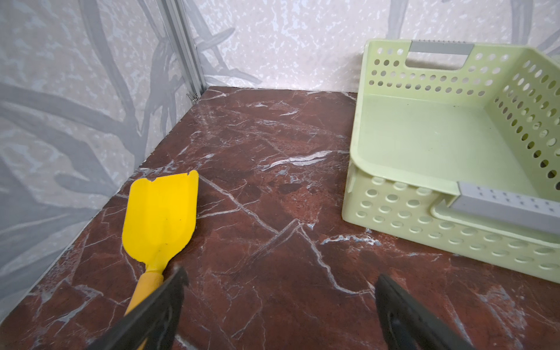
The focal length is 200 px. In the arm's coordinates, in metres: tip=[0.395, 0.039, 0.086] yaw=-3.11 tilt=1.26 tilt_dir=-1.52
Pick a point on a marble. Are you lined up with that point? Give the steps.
Marble: at (284, 267)
Going straight down, the gripper lands at: (283, 324)
Offset right in the picture ≈ 0.002 m
Offset up in the picture ≈ 0.039 m
Picture right, in the arm's axes = (cos(yaw), sin(yaw)) = (cos(-3.11), sin(-3.11)) = (-1.000, -0.032)
Picture up, in the arm's axes = (-sin(yaw), cos(yaw)) = (0.032, -1.000)
Move = offset right × picture right + offset up × picture up = 0.002 × (-1.000, -0.032) + 0.039 × (0.032, -1.000) = (-0.001, -0.039) m
Target = tip + move = (0.395, 0.039) + (-0.001, -0.039) = (0.394, 0.000) m
Distance to move = √((-0.001)² + (-0.039)²) = 0.039 m
Lined up (within 0.02 m)? 0.039 ≥ 0.02, so no
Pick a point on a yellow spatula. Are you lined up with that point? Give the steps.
Yellow spatula: at (160, 218)
Going straight down, the gripper lands at: (283, 324)
Offset right in the picture ≈ -0.119 m
Offset up in the picture ≈ 0.080 m
Picture right, in the arm's axes = (cos(yaw), sin(yaw)) = (cos(-3.11), sin(-3.11)) = (-1.000, -0.032)
Picture up, in the arm's axes = (-sin(yaw), cos(yaw)) = (0.032, -1.000)
Move = offset right × picture right + offset up × picture up = -0.119 × (-1.000, -0.032) + 0.080 × (0.032, -1.000) = (0.122, -0.076) m
Target = tip + move = (0.395, 0.039) + (0.122, -0.076) = (0.517, -0.037) m
Distance to move = √(0.122² + (-0.076)²) = 0.144 m
Lined up (within 0.02 m)? 0.144 ≥ 0.02, so no
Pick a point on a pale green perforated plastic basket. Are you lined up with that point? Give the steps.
Pale green perforated plastic basket: at (456, 135)
Going straight down, the gripper lands at: (283, 324)
Offset right in the picture ≈ 0.246 m
Offset up in the picture ≈ 0.196 m
Picture right, in the arm's axes = (cos(yaw), sin(yaw)) = (cos(-3.11), sin(-3.11)) = (-1.000, -0.032)
Picture up, in the arm's axes = (-sin(yaw), cos(yaw)) = (0.032, -1.000)
Move = offset right × picture right + offset up × picture up = 0.246 × (-1.000, -0.032) + 0.196 × (0.032, -1.000) = (-0.240, -0.204) m
Target = tip + move = (0.395, 0.039) + (-0.240, -0.204) = (0.155, -0.165) m
Distance to move = √((-0.240)² + (-0.204)²) = 0.315 m
Lined up (within 0.02 m)? 0.315 ≥ 0.02, so no
